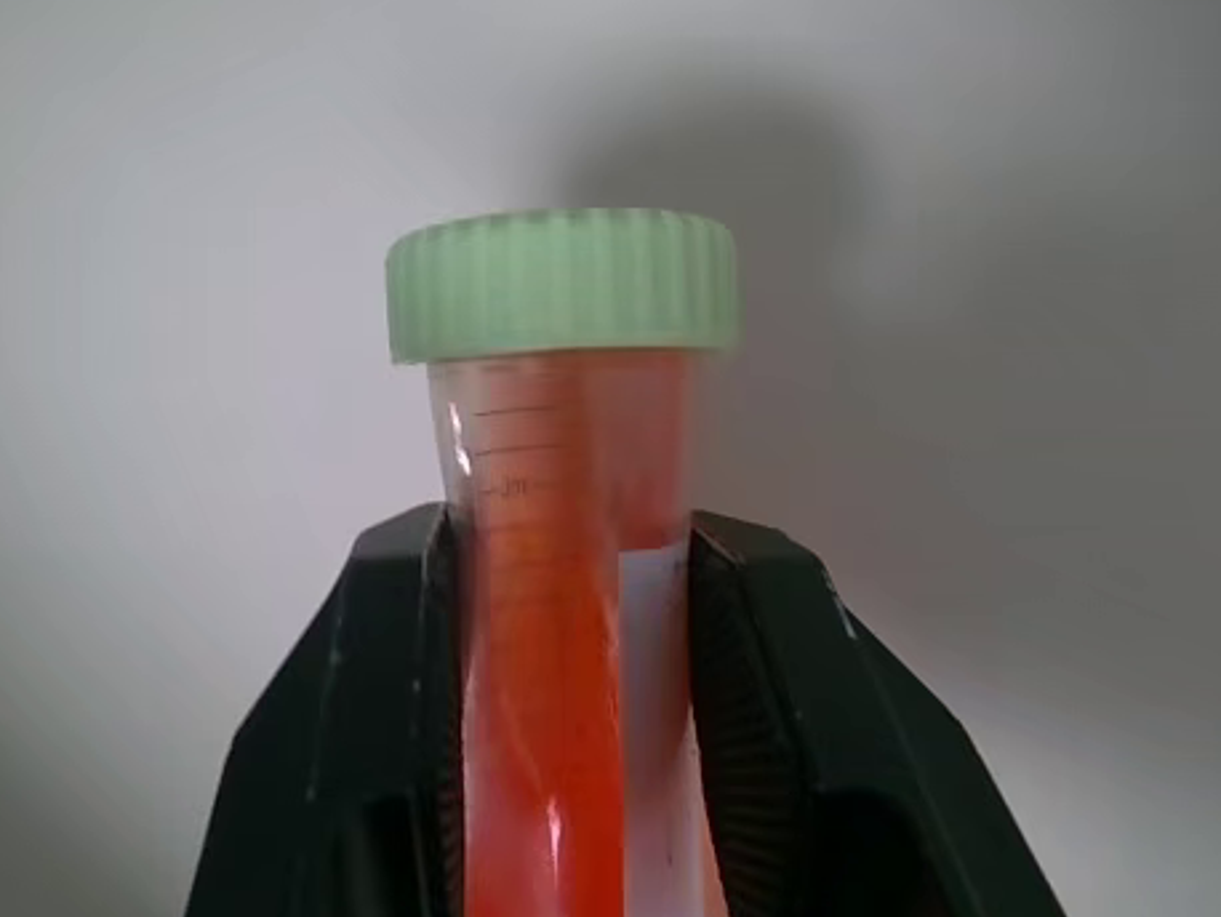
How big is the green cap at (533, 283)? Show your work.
Real size ≈ 3.0 cm
Endpoints: (390, 290), (734, 274)
Size in pixels = √((734 - 390)² + (290 - 274)²) = 344 px
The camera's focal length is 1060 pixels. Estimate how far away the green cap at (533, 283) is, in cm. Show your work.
Depth = focal length × real size / size in pixels = 1060 × 3.0 / 344 = 9.2 cm
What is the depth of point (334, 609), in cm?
8.2
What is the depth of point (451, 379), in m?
0.09
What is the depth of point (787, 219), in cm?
12.0
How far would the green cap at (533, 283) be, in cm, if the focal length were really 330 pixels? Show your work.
Depth = focal length × real size / size in pixels = 330 × 3.0 / 344 = 2.9 cm
